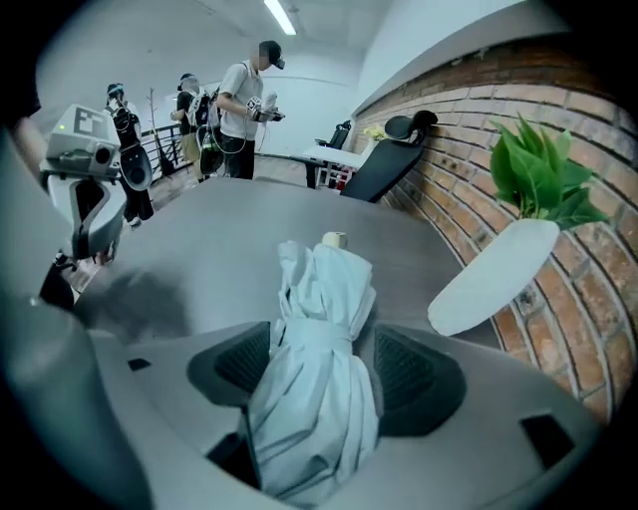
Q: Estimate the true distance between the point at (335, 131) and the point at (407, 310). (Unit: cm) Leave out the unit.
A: 410.0
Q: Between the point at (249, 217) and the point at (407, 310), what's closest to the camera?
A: point at (407, 310)
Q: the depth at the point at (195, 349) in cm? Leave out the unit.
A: 4.2
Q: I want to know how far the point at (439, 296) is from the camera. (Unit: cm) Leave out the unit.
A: 20.4
